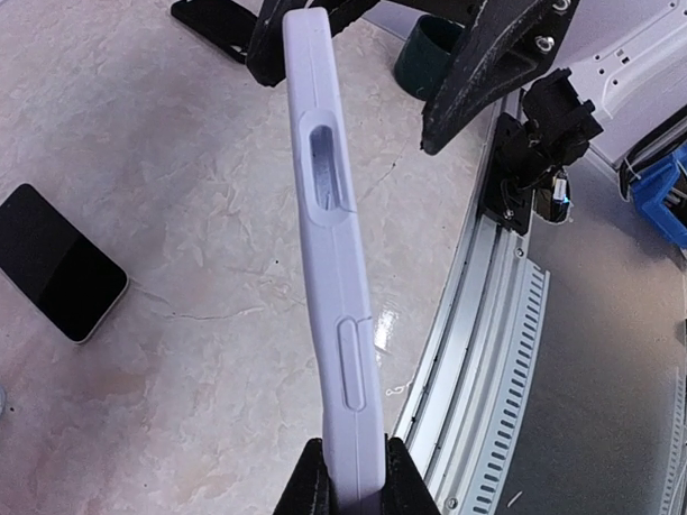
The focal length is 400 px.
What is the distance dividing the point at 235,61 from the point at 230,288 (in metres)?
0.27

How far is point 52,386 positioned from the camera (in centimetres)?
23.0

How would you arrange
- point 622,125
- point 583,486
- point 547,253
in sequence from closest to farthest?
1. point 583,486
2. point 547,253
3. point 622,125

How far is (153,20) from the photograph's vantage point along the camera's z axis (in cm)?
39.3

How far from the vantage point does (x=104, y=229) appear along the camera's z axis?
0.29 meters

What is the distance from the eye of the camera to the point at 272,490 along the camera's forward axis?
256 millimetres

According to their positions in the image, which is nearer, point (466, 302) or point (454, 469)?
point (454, 469)

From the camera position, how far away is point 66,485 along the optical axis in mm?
206

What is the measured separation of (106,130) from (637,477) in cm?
73.5

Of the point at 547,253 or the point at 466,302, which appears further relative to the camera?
the point at 547,253

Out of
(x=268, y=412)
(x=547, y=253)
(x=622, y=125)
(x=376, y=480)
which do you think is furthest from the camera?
(x=622, y=125)

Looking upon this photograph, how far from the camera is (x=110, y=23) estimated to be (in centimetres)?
37.2

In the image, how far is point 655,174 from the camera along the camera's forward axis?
0.53 metres

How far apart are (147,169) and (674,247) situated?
2.852 ft

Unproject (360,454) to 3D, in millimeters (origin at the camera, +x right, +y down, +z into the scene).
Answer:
(3, 38, 71)

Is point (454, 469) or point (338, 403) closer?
point (338, 403)

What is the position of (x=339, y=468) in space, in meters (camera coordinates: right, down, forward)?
(-0.001, 0.041, 0.070)

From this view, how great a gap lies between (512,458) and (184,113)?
0.46 meters

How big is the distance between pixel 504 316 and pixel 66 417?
40.4 cm

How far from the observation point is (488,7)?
93 mm

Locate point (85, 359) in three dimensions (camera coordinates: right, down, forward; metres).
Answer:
(-0.193, 0.076, 0.248)

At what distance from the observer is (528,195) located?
0.46 meters

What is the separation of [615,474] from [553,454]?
0.417 feet
